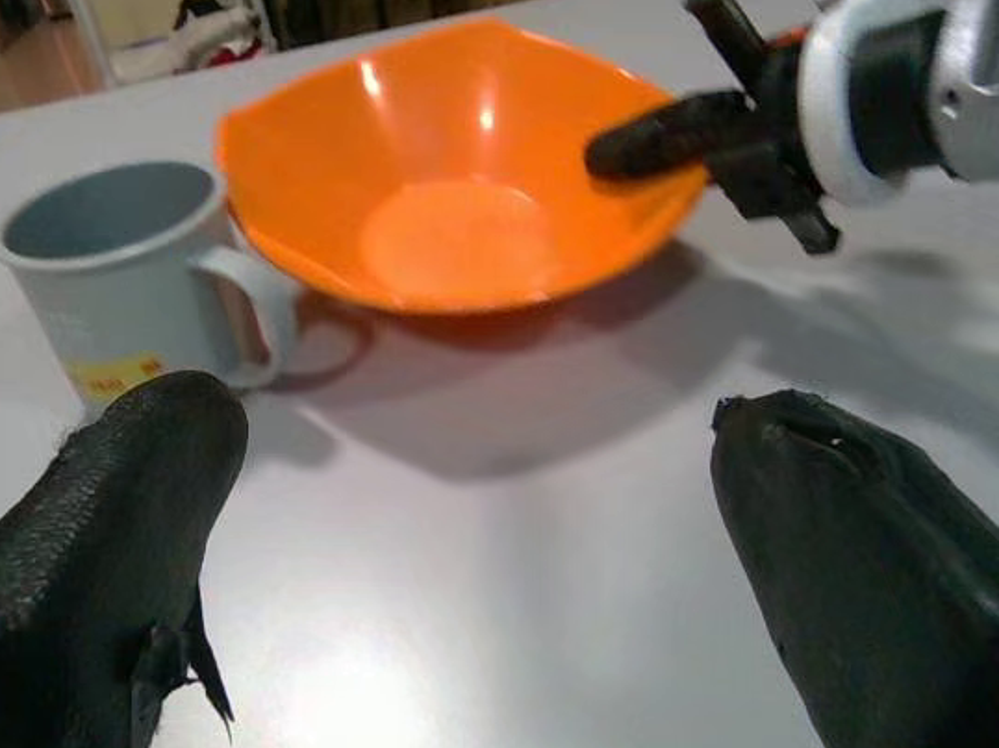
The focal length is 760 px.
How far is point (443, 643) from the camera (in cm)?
21.6
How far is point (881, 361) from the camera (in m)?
0.280
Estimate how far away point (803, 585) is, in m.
0.080
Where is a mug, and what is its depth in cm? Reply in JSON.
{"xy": [119, 256], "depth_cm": 24.5}
